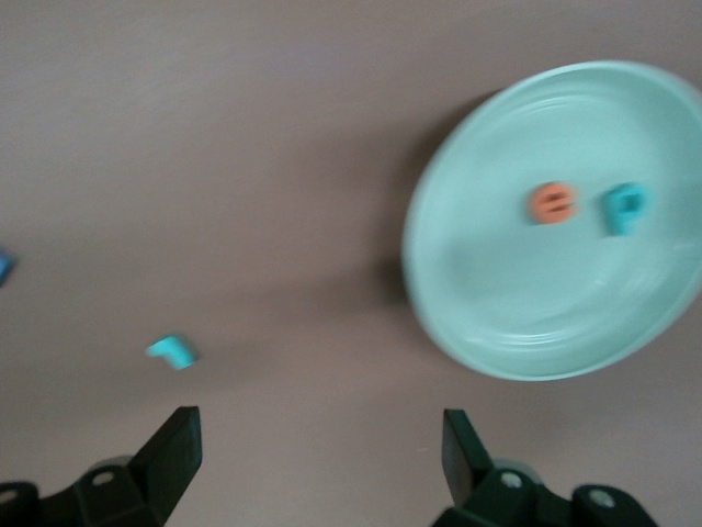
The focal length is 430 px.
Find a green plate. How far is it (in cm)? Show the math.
Position in the image: (524, 299)
Edge pixels: (552, 70), (552, 378)
Size in the image = 378 - 70 = 308 px
Actual size: about 19.9 cm
Depth = focal length * actual size / size in the image = 430 * 19.9 / 308 = 27.8 cm
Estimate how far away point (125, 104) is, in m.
0.233
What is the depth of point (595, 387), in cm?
32.9
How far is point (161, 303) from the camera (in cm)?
27.6
